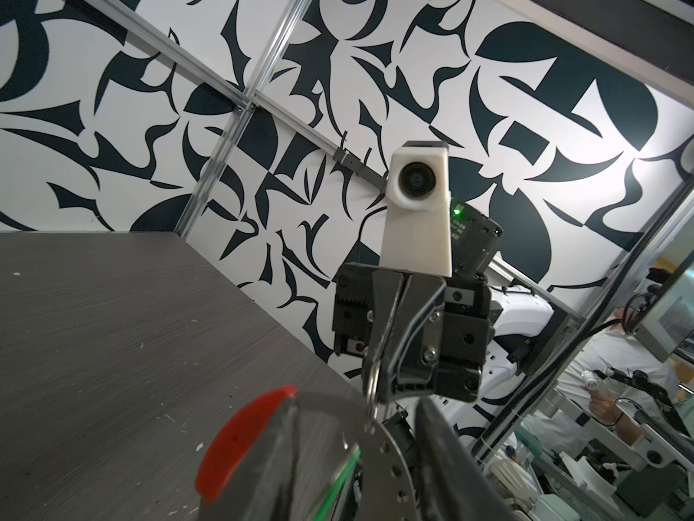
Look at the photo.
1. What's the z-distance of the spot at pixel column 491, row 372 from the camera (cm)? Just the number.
46
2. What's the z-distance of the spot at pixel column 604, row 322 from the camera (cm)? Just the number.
63
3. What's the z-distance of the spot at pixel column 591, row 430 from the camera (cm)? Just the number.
65
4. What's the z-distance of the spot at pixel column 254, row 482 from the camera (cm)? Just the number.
7
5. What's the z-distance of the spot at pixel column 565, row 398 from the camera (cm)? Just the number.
66
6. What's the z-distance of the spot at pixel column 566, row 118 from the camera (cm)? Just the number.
65
